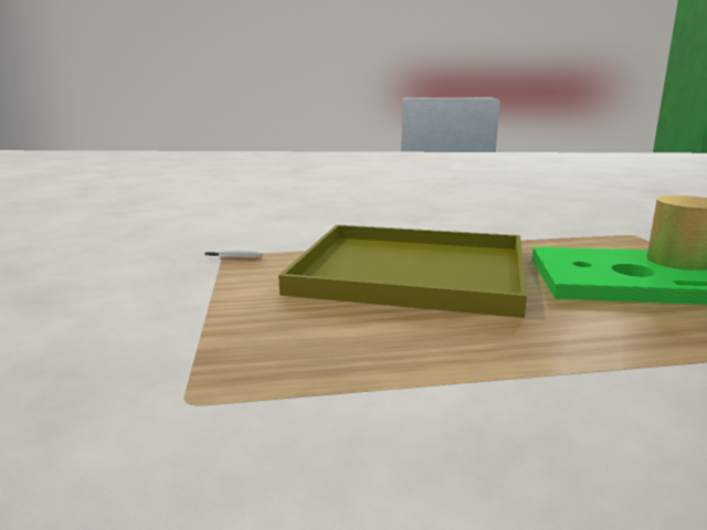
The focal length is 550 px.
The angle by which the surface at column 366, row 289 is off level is 90 deg.
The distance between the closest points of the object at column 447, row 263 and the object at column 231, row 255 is 4.5 cm.
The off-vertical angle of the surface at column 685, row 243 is 0 deg.
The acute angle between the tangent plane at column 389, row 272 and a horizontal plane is 0 deg.
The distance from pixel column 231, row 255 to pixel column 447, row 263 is 18.3 cm.
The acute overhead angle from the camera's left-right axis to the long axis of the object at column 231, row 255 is 8 deg.
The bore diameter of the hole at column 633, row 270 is 3.0 cm.
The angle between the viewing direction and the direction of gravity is 71 deg.
